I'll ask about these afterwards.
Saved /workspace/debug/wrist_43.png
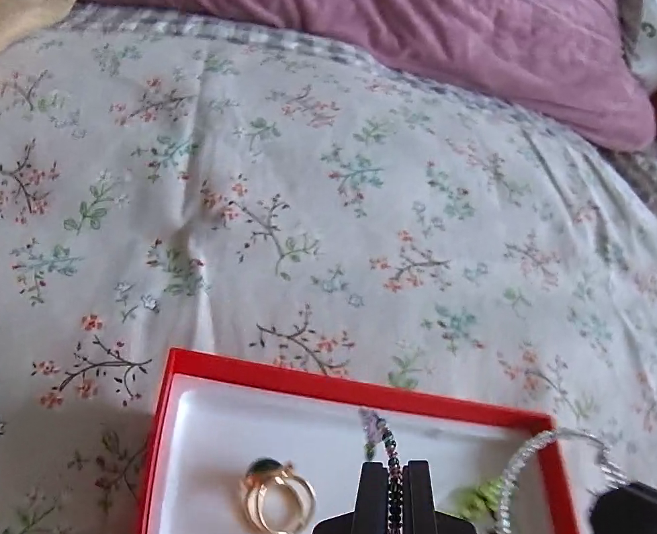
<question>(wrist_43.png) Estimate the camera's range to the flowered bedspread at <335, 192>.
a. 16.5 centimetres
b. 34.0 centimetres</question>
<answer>b</answer>
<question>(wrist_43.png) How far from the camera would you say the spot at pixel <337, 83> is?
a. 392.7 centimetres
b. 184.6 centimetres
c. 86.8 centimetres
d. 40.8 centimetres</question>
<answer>d</answer>
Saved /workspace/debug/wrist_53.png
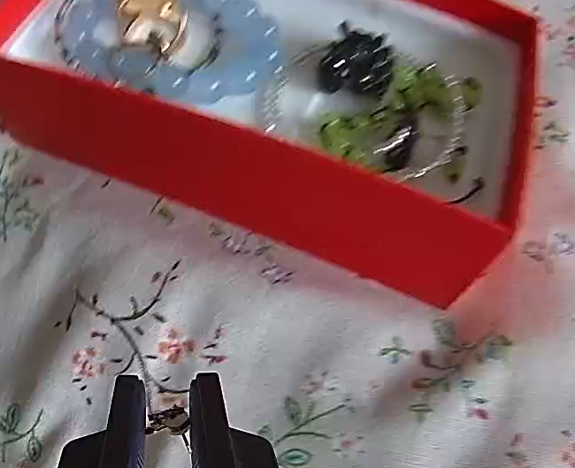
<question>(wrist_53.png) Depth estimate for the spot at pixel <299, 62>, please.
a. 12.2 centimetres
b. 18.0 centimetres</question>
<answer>b</answer>
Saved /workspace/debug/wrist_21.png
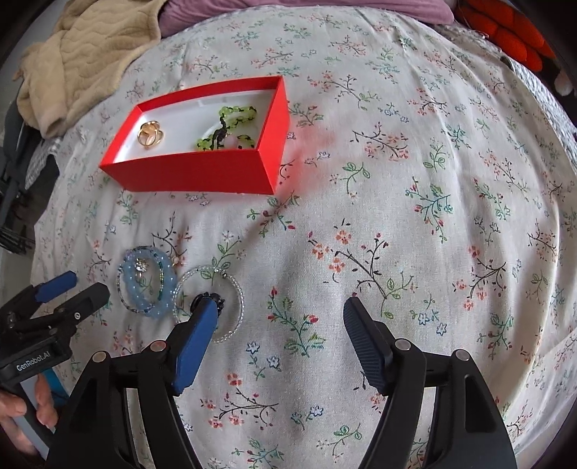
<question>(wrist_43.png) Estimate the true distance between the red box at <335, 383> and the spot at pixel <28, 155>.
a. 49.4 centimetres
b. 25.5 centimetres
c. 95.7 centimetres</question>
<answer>b</answer>
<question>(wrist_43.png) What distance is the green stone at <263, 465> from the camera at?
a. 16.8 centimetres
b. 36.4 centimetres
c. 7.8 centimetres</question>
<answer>a</answer>
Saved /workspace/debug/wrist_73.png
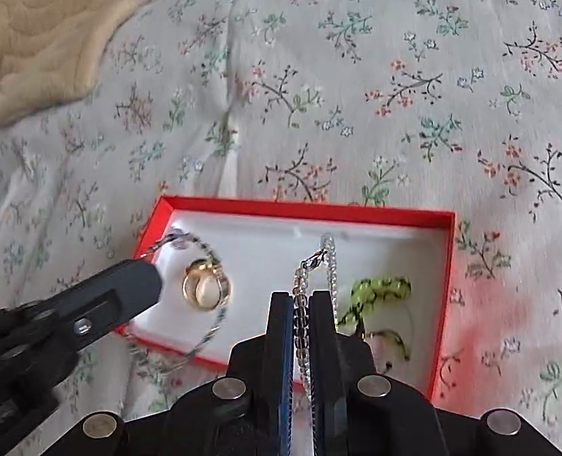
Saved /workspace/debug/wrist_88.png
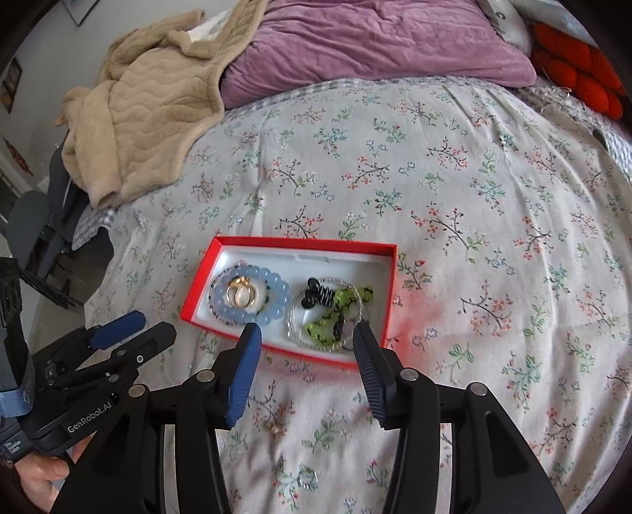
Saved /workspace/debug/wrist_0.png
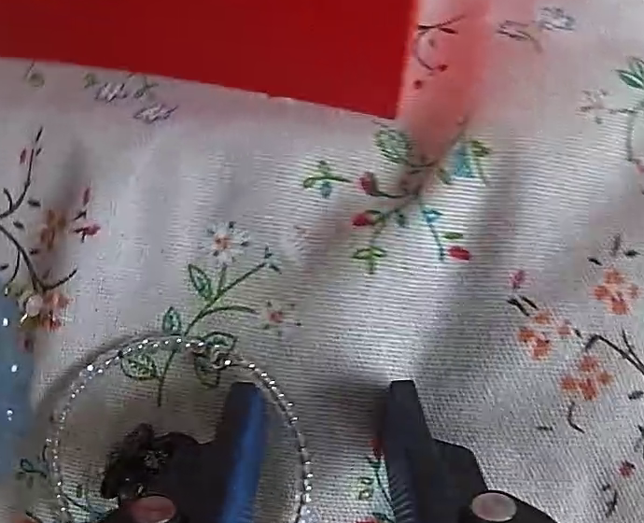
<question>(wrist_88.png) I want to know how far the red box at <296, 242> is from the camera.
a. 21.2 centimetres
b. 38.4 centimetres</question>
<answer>a</answer>
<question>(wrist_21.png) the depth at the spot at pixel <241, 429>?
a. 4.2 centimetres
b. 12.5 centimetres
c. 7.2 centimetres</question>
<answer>b</answer>
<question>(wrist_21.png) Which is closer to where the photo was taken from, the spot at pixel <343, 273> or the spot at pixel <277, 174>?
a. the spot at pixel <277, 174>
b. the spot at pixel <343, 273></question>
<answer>b</answer>
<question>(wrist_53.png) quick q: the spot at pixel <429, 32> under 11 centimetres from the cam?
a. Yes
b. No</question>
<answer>b</answer>
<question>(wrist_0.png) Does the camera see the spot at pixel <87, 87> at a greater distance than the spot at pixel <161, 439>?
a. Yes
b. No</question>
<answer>a</answer>
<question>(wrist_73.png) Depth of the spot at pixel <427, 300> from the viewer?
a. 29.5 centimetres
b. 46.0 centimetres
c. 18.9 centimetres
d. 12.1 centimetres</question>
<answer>c</answer>
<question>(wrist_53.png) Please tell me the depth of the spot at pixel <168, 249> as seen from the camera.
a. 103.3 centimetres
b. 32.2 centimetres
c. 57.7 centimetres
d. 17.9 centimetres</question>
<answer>d</answer>
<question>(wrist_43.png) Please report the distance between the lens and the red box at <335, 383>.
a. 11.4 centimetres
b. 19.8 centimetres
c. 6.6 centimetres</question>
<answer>b</answer>
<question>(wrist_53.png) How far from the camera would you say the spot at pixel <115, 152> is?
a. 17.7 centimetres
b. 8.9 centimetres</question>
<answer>a</answer>
